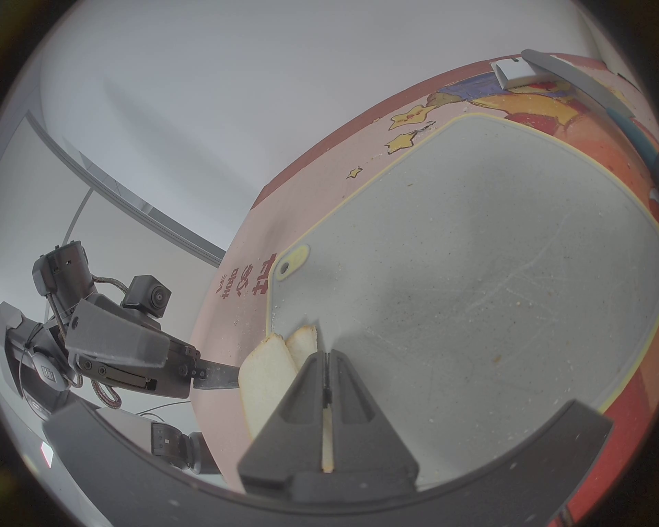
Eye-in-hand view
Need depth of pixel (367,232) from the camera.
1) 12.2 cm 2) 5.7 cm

1

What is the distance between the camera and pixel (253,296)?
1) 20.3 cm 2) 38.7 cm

1

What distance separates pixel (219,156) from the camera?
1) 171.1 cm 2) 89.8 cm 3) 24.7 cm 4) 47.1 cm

4

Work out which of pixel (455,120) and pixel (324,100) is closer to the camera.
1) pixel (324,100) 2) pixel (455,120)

2

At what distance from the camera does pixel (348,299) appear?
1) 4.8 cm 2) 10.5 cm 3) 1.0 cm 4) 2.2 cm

2

